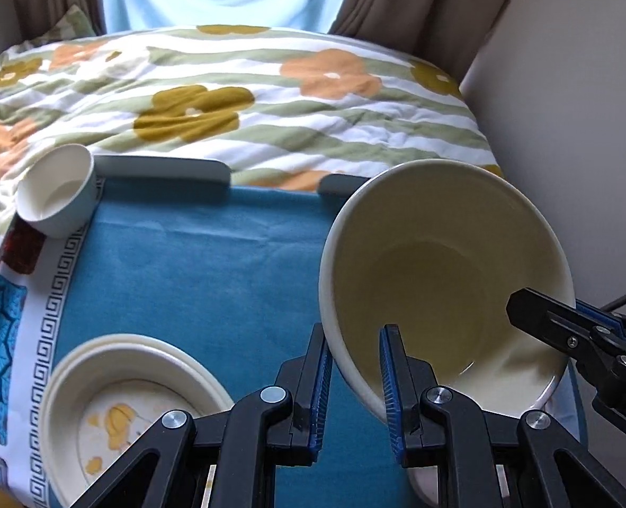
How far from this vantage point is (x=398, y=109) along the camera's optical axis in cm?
80.7

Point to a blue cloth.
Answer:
(198, 271)

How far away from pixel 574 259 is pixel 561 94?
450mm

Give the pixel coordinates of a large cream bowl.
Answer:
[441, 277]

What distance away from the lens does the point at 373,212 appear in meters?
0.12

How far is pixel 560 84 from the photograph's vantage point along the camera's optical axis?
1.970 ft

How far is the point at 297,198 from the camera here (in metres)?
0.36

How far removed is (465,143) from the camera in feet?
2.50

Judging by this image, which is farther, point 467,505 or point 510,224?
point 510,224

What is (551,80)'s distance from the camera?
63.0 centimetres

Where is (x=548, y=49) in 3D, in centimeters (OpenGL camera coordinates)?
(65.6, 60.3, -61.6)

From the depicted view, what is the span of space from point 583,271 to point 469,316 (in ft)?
2.23

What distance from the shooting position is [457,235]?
141mm

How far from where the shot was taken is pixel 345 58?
33.93 inches

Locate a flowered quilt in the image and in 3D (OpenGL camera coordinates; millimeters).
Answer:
(230, 91), at (-216, 398, -723)

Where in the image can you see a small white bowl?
[57, 197]

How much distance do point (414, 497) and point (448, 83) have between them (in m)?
1.14

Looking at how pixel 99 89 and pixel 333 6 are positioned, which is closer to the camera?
pixel 99 89

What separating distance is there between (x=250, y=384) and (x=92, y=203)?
264 mm

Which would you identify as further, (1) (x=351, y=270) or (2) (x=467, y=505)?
(1) (x=351, y=270)

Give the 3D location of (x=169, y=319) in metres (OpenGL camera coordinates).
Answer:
(-0.134, -0.059, -0.276)
